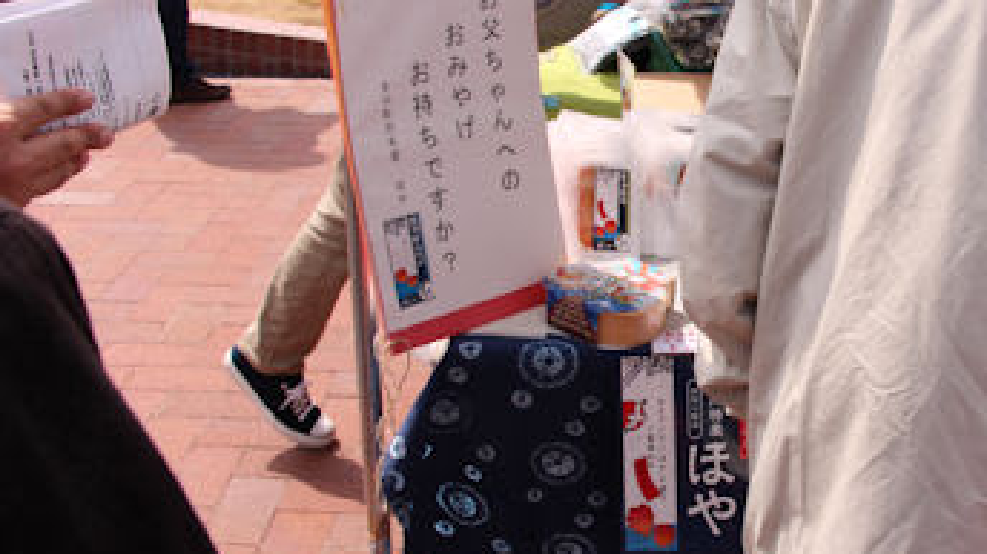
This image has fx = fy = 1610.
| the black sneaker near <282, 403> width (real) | 0.09 metres. |
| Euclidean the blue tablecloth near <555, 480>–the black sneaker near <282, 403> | 0.84 metres. |
